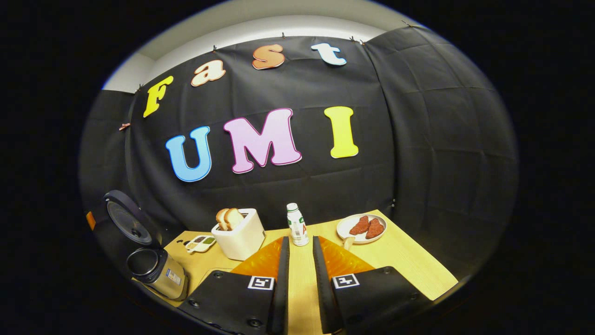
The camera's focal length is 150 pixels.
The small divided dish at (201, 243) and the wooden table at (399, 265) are 82.1 centimeters apart.
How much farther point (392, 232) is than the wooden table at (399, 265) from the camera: 16.8 centimeters.
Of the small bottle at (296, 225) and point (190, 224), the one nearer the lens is the small bottle at (296, 225).
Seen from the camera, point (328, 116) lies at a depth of 72.2 centimeters.
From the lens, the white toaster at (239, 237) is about 42.6 centimeters away.
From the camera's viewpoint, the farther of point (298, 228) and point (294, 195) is point (294, 195).
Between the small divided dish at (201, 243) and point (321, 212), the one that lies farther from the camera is point (321, 212).
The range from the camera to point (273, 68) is 66.2 centimeters.
